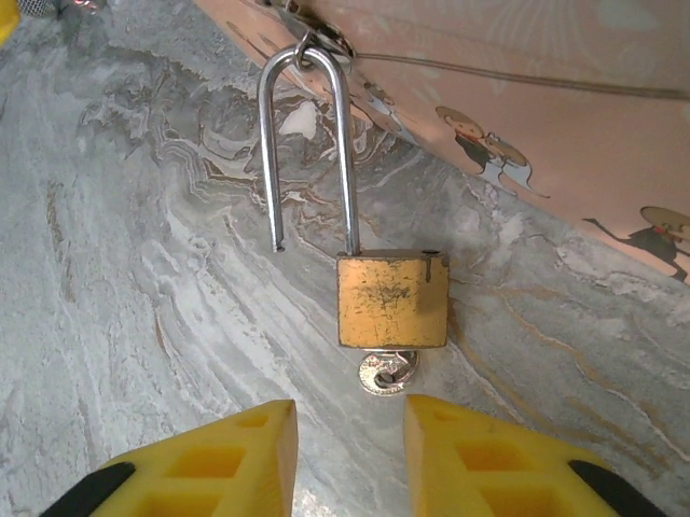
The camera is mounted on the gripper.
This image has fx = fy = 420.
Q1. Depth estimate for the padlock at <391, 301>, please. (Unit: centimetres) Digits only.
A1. 11

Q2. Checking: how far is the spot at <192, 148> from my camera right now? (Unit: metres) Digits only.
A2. 0.22

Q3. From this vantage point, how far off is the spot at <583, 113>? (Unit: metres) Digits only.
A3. 0.06

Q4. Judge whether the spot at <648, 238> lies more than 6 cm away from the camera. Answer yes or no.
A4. Yes.

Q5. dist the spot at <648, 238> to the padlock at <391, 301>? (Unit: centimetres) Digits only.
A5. 6

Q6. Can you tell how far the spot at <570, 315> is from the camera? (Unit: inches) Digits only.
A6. 4

